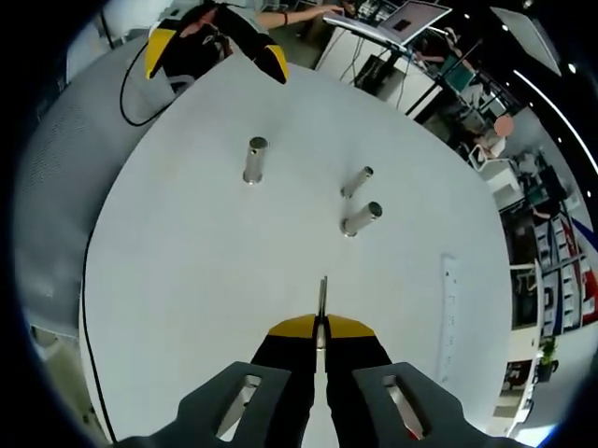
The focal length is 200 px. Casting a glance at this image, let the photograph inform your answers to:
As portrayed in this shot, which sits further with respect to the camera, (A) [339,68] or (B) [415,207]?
(A) [339,68]

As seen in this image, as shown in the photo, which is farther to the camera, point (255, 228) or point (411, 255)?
point (411, 255)

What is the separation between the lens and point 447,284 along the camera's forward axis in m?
0.307

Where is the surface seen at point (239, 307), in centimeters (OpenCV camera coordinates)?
(-7.6, 8.4, 18.7)

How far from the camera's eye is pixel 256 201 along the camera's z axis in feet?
0.773

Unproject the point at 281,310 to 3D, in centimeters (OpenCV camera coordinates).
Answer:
(-3.2, 9.0, 20.2)

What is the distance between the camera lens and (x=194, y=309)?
0.169 m

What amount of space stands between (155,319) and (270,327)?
0.132 meters

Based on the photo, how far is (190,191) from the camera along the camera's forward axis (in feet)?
0.684

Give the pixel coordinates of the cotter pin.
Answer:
[322,299]

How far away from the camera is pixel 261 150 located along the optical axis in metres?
0.191

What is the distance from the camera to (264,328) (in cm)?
18.8

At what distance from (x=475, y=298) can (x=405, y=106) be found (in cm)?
198.2

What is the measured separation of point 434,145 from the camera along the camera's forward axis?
501 millimetres

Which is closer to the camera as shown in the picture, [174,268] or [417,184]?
[174,268]

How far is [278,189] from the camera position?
0.827 ft

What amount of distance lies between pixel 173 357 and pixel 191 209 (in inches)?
6.84

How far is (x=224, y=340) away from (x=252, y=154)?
19.9 centimetres
